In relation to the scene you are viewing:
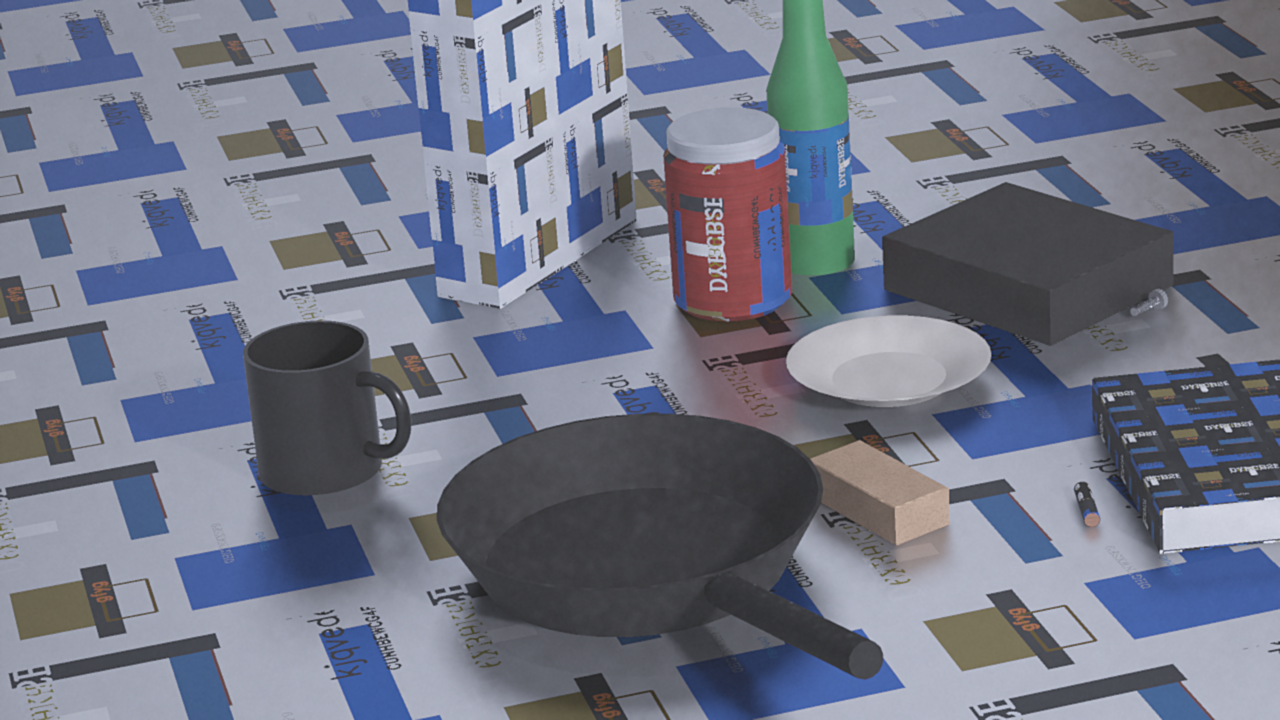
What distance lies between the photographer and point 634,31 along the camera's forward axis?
9.688 feet

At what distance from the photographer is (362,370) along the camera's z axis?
6.952 ft

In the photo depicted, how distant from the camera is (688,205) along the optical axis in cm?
230.8

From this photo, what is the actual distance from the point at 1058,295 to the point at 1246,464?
0.280 m

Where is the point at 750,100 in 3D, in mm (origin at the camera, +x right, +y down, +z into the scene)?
(95, -222, 2764)

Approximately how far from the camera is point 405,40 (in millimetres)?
2974

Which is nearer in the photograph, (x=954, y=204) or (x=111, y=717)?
(x=111, y=717)

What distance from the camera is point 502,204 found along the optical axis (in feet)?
7.768

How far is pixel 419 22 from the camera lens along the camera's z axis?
2324 mm

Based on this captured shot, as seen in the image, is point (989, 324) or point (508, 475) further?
point (989, 324)

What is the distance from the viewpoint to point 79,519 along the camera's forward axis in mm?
2121

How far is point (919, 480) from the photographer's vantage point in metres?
2.029

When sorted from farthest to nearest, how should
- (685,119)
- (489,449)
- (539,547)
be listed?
(685,119)
(489,449)
(539,547)

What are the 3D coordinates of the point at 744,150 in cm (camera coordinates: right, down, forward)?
(7.4, -14.9, 228.7)

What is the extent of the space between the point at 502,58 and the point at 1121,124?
0.588 meters

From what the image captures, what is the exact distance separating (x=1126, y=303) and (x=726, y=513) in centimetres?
41.2

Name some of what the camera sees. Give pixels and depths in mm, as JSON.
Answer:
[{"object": "bolt", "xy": [1153, 301], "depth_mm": 2301}, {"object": "box", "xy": [1028, 262], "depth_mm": 2292}]

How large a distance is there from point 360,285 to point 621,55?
26.6cm
